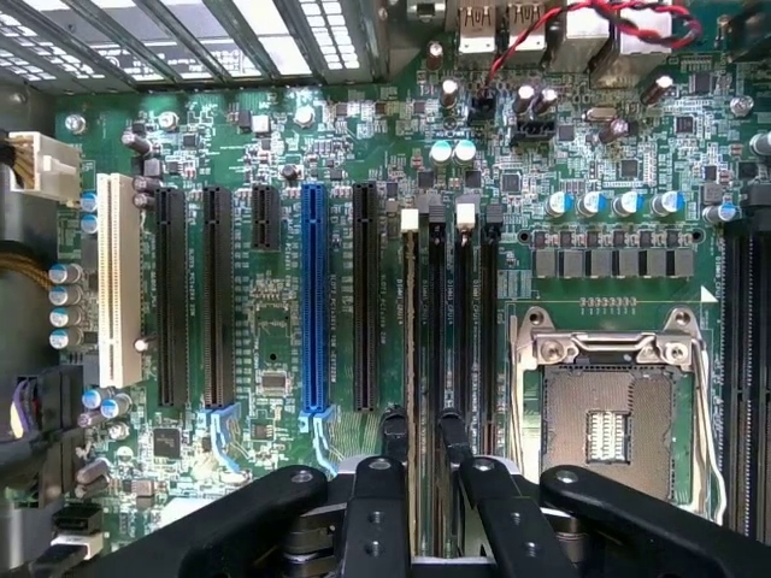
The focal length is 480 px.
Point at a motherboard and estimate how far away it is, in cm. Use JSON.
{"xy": [335, 255], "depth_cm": 19.5}
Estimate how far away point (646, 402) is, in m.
0.184
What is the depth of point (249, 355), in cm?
19.9
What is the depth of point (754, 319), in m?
0.180
